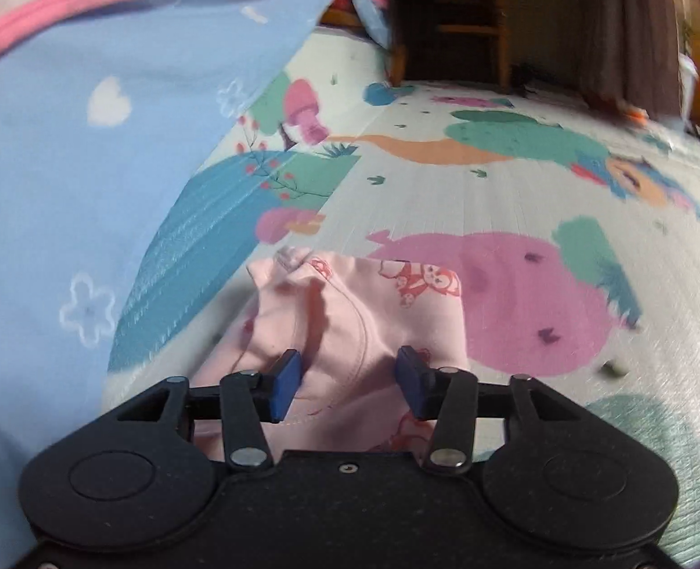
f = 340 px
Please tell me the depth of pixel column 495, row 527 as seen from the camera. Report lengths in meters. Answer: 0.041 meters.
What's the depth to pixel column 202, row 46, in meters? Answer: 0.228 meters.
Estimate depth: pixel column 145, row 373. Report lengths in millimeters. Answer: 177 millimeters.
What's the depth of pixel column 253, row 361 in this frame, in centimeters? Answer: 14.1 centimeters.
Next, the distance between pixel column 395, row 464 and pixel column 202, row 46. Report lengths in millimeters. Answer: 338 millimeters.
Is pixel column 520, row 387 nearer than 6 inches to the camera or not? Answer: Yes.
